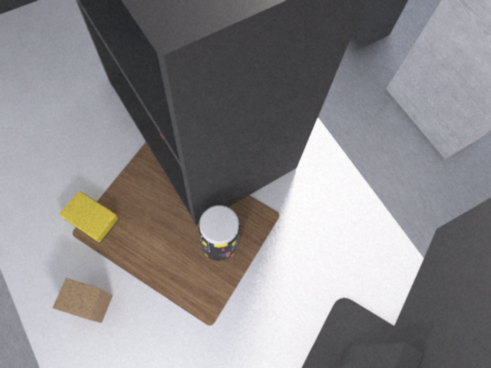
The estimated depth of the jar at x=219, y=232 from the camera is 714 mm.
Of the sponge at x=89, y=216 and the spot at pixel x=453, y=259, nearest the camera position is the spot at pixel x=453, y=259.
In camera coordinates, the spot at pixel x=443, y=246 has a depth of 674 mm.
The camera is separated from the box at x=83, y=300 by 716 mm.
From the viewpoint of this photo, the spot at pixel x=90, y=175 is 895 mm away.
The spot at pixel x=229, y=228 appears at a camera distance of 718 mm.
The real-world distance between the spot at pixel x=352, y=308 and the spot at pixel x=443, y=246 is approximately 227 mm.
